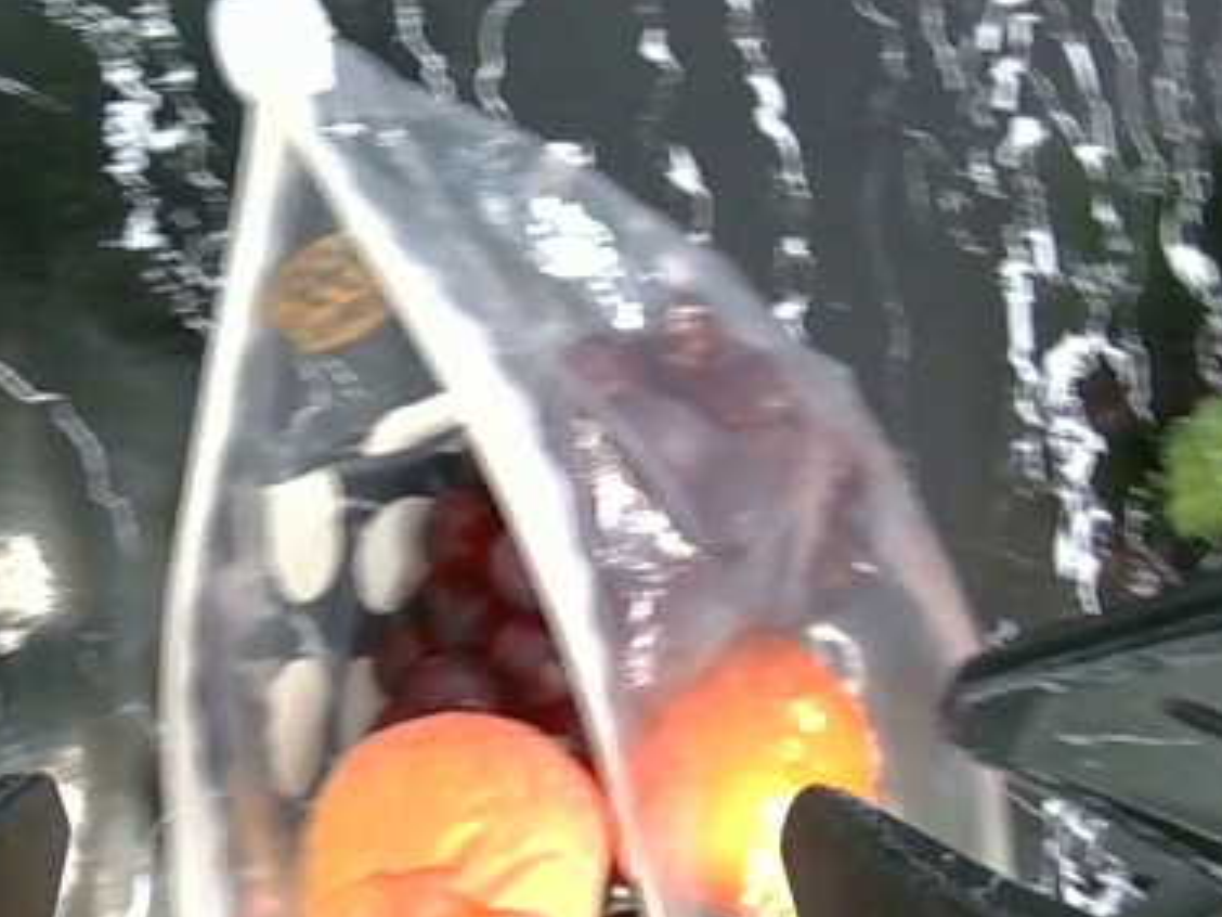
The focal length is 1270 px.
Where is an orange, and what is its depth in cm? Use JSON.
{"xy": [453, 869], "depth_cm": 24.2}
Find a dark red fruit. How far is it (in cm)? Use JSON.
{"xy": [524, 658], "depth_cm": 28.0}
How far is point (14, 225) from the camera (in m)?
0.277
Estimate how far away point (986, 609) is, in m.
0.432
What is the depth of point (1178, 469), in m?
0.462
